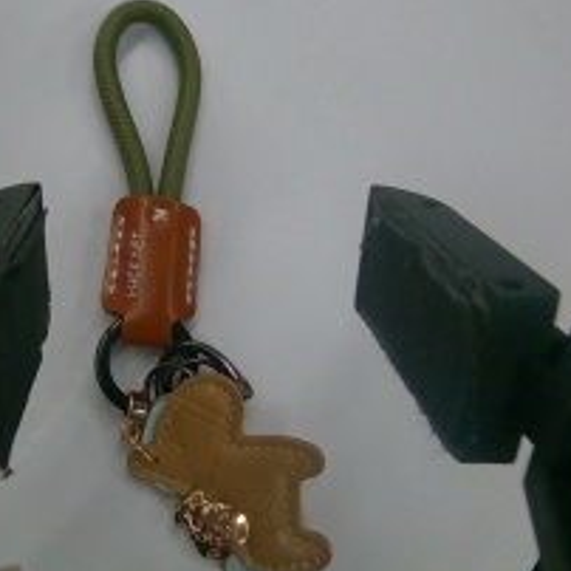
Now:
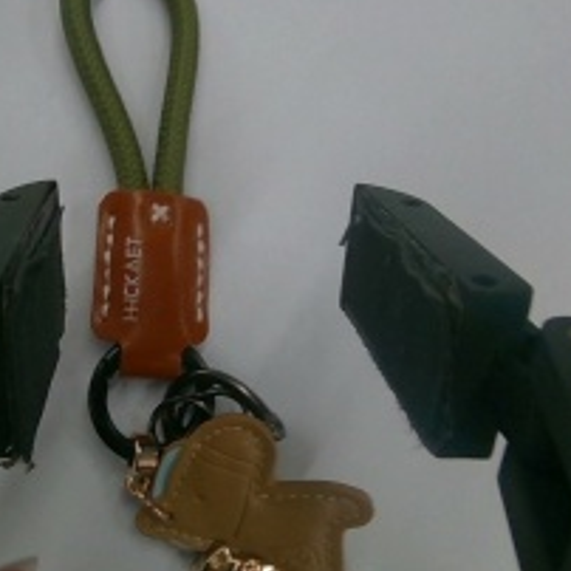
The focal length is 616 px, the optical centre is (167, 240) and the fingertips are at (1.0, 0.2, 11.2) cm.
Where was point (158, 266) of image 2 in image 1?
[156, 256]
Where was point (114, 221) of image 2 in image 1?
[124, 220]
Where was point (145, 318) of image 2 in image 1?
[144, 296]
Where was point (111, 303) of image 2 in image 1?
[117, 284]
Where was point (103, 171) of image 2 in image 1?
[119, 183]
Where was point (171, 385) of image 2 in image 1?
[163, 354]
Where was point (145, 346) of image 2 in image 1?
[143, 319]
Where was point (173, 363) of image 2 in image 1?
[165, 335]
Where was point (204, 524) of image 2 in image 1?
[184, 469]
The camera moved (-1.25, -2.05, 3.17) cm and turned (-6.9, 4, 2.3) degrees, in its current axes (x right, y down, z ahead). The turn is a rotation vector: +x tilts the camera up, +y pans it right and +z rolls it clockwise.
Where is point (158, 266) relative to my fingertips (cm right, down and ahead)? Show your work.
Match in image 1: (156, 256)
Lens distortion: small
With the camera's turn undone = (156, 256) rotated by (6.9, -4, -2.3) degrees = (112, 183)
Disparity in y = 183 − 266 = -83 px
Pixels from centre = 183 − 240 = -57 px
Depth = (focal length × move down − pixels from centre × move ahead) ÷ disparity = (616 × (-2.05) − (-57) × 3.17) ÷ (-83) = (-1262.8 − (-180.69)) ÷ (-83) = -1082.11 ÷ (-83) = 13.0 cm
Right of the camera = (x − centre x) × depth ÷ focal length = (158 − 167) × 13.0 ÷ 616 = -0.2 cm
Down from the camera = (y − centre y) × depth ÷ focal length = (266 − 240) × 13.0 ÷ 616 = 0.5 cm
Offset = (right, down, depth) − fingertips = (-0.2, 0.5, 13.0) − (1.0, 0.2, 11.2) = (-1.2, 0.3, 1.8) cm
Between the fingers? no
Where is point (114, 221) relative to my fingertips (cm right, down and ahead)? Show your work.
Match in image 1: (124, 220)
Lens distortion: small
With the camera's turn undone = (124, 220) rotated by (6.9, -4, -2.3) degrees = (77, 147)
Disparity in y = 147 − 221 = -74 px
Pixels from centre = 147 − 240 = -93 px
Depth = (focal length × move down − pixels from centre × move ahead) ÷ disparity = (616 × (-2.05) − (-93) × 3.17) ÷ (-74) = (-1262.8 − (-294.81)) ÷ (-74) = -967.99 ÷ (-74) = 13.1 cm
Right of the camera = (x − centre x) × depth ÷ focal length = (114 − 167) × 13.1 ÷ 616 = -1.1 cm
Down from the camera = (y − centre y) × depth ÷ focal length = (221 − 240) × 13.1 ÷ 616 = -0.4 cm
Offset = (right, down, depth) − fingertips = (-1.1, -0.4, 13.1) − (1.0, 0.2, 11.2) = (-2.1, -0.6, 1.9) cm
Between the fingers? no
